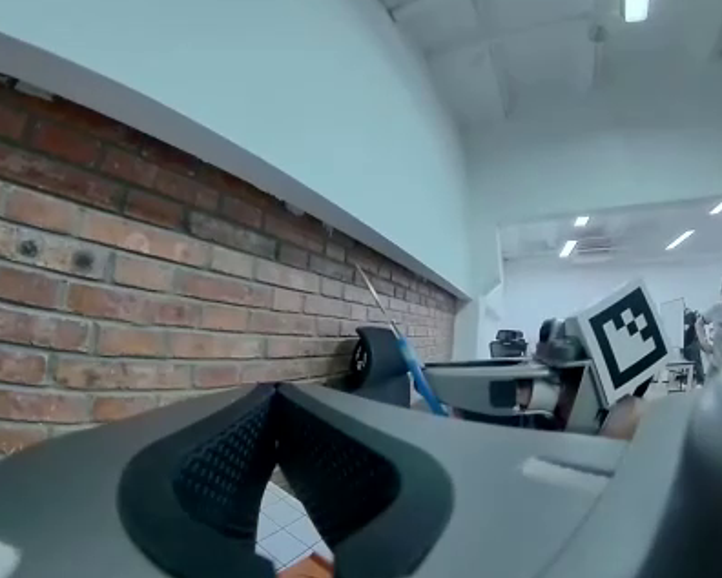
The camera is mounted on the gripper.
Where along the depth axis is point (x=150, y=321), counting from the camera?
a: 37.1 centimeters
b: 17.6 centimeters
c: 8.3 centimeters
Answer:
a
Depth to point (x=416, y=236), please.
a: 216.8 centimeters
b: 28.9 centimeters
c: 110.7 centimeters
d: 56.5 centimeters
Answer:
c
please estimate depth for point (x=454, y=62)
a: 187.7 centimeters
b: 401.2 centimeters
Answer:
a
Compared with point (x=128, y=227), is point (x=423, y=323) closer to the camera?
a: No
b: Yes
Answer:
a
